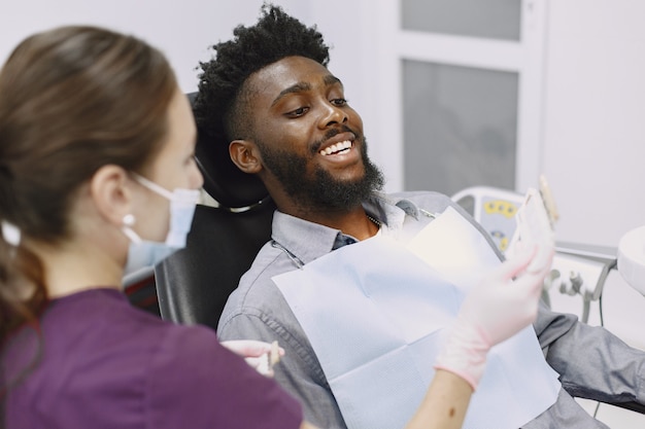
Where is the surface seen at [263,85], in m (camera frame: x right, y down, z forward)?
(-0.11, -0.24, 1.50)

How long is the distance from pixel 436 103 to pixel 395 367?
5.72 feet

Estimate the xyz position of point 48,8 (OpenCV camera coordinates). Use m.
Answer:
(-0.70, -0.53, 2.08)

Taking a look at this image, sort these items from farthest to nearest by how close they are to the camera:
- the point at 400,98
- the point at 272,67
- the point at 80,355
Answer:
1. the point at 400,98
2. the point at 272,67
3. the point at 80,355

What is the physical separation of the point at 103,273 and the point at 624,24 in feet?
6.00

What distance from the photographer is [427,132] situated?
9.73 feet

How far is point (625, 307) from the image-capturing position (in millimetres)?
2414

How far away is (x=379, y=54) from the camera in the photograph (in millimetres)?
2877

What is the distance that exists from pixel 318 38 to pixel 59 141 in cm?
91

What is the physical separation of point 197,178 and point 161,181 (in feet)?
0.26

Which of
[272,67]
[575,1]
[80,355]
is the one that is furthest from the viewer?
[575,1]

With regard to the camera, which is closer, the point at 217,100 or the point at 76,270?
the point at 76,270

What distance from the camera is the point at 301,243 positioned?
4.74 ft

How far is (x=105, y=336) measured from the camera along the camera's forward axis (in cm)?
80

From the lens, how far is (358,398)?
1.27m

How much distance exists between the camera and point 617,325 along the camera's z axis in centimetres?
241

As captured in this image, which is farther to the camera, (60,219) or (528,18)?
(528,18)

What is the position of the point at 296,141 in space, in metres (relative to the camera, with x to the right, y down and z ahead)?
(-0.05, -0.13, 1.47)

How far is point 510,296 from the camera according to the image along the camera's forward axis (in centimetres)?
102

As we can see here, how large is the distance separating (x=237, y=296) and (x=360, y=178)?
0.32 m

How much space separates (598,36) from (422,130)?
82 centimetres

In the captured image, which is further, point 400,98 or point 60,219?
point 400,98

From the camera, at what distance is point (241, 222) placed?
5.06 ft
